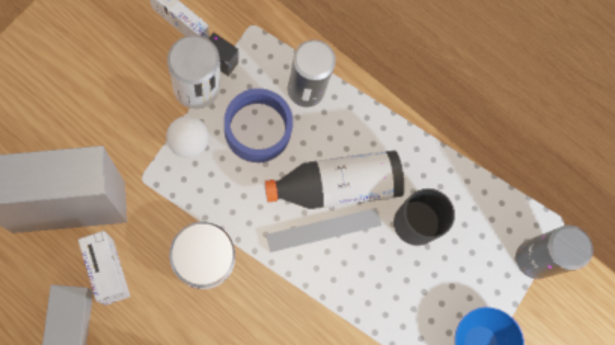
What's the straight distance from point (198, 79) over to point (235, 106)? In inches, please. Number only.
3.7

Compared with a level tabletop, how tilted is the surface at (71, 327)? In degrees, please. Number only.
0

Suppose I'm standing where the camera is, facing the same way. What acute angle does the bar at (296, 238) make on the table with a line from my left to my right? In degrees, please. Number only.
15

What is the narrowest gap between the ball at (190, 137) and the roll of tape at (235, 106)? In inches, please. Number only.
0.9

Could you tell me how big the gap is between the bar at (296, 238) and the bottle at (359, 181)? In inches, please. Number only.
0.5

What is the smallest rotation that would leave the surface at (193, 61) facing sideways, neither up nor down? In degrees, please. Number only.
90

